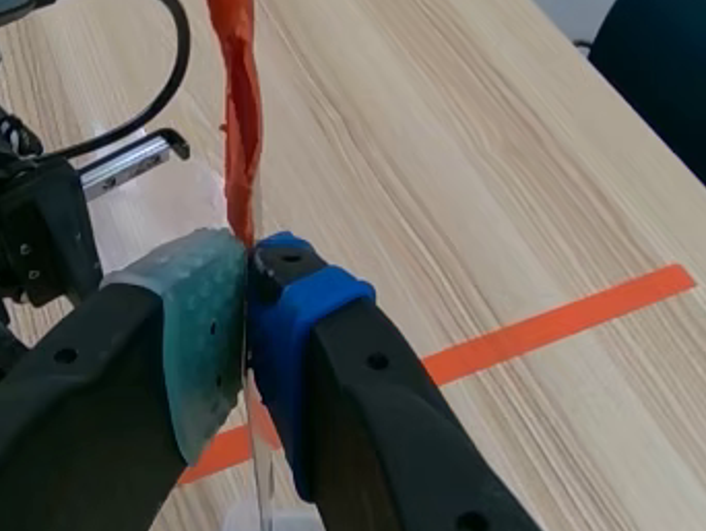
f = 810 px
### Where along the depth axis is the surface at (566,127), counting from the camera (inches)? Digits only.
24.4

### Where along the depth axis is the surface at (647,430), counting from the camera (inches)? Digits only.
18.6

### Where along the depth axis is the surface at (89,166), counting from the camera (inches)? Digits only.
12.1

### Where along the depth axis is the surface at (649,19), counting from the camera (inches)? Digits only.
28.5

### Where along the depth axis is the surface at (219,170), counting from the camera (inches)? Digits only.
22.2

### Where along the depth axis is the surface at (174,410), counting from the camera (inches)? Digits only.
4.1

